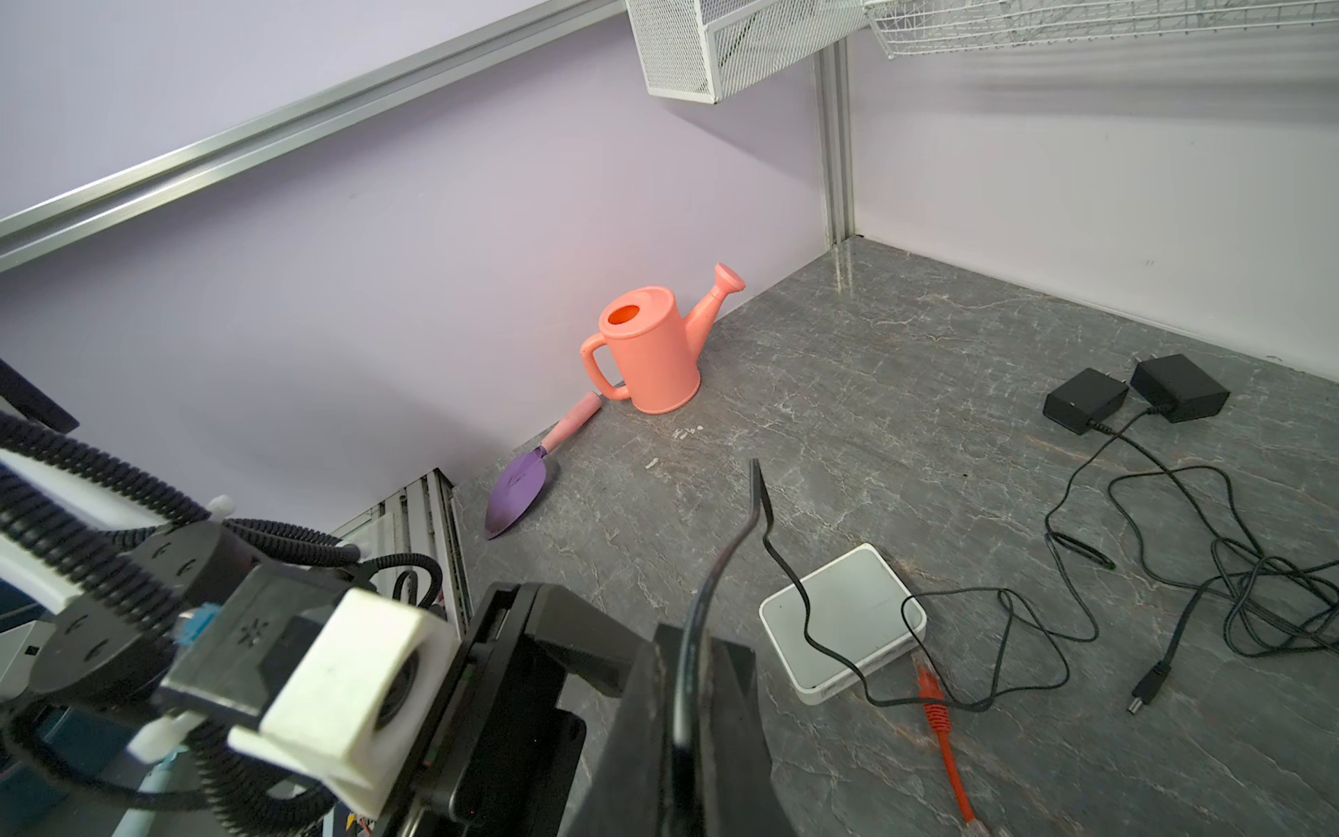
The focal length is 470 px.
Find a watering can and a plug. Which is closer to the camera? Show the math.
Watering can: pixel (653, 341), depth ≈ 53.5 cm
Plug: pixel (1174, 385), depth ≈ 38.6 cm
Depths: 38.6 < 53.5
Answer: plug
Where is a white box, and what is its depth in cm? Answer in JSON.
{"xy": [858, 591], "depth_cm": 35.2}
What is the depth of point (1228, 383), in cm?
40.1
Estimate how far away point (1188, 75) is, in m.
0.39
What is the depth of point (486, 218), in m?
0.54
